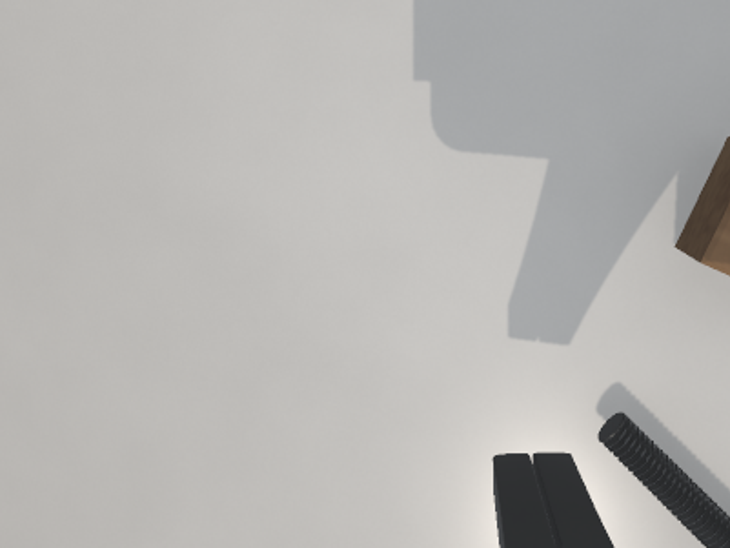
Looking at the image, how far left or right of the fingertips is the bolt in millimeters? 30mm to the right.
The surface at x=217, y=113: lateral and vertical shift needed to align the TCP in millimeters? 68mm to the left, 61mm up.
Looking at the gripper, is the surface at x=44, y=457 off to its left or its right? Left.
Is the gripper going to be short of the bolt even after moving 30mm in the direction it points? Reply YES or NO. NO.
How much reach is still needed along the approach axis to get level with the surface at x=44, y=457 in millimeters? 49mm.
Project the fingertip-to-surface at x=217, y=113 vector onto the approach axis: how long is it in millimeters? 49mm.
camera image wise should i go up or down to be aiming at the bolt Down.
